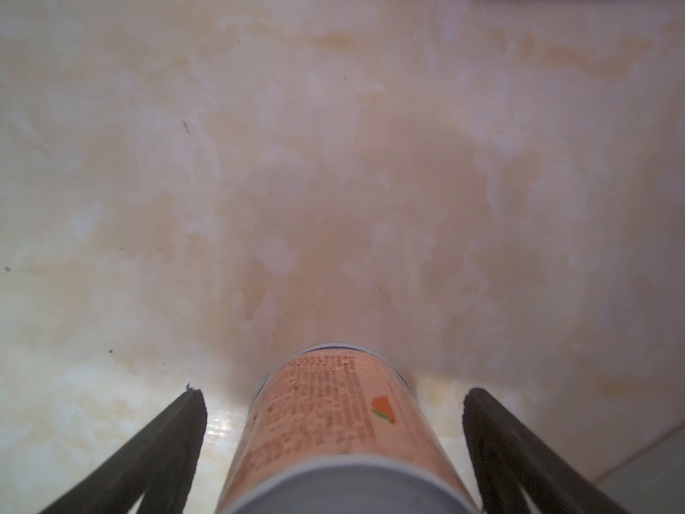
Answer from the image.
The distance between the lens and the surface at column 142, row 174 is 0.110 metres.
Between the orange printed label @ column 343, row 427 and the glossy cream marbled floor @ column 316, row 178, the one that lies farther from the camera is the glossy cream marbled floor.
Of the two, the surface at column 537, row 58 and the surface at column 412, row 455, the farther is the surface at column 537, row 58.
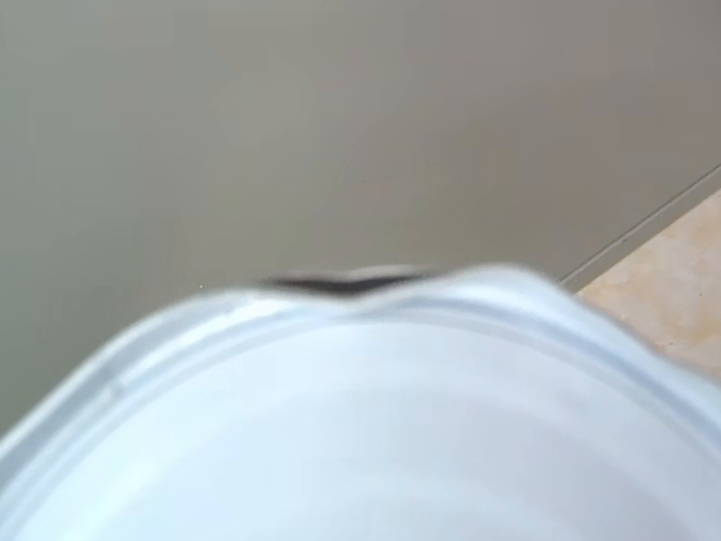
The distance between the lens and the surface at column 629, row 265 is 0.401 metres.
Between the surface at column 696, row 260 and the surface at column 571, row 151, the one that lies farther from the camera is the surface at column 696, row 260.
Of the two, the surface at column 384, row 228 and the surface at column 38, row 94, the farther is the surface at column 384, row 228.
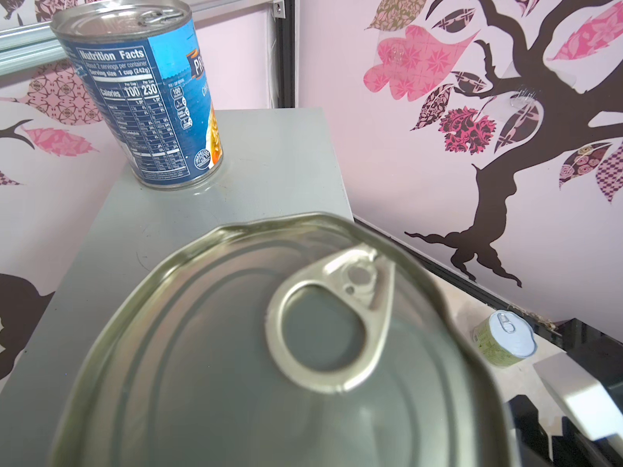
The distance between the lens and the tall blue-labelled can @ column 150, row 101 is 0.169 metres.
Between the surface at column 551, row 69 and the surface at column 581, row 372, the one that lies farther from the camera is the surface at column 551, row 69.
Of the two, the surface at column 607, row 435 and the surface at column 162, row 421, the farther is the surface at column 607, row 435.
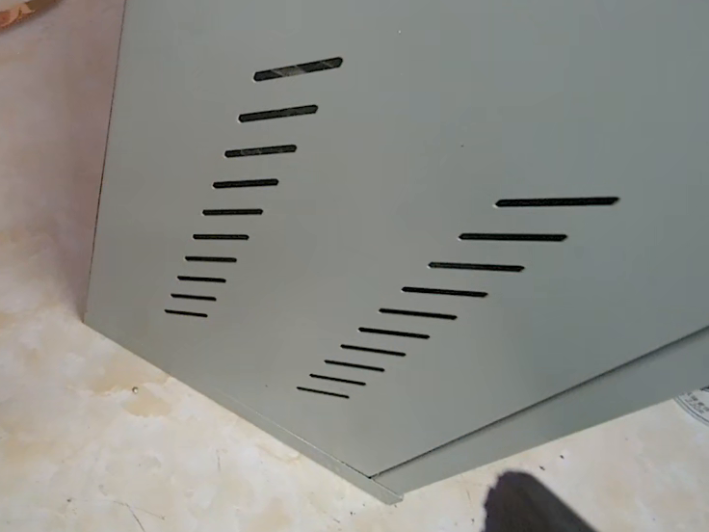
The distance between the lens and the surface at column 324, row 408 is 0.355 metres.
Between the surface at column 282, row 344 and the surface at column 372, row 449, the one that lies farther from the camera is the surface at column 372, row 449.
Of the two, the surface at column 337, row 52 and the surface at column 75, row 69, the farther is the surface at column 75, row 69.
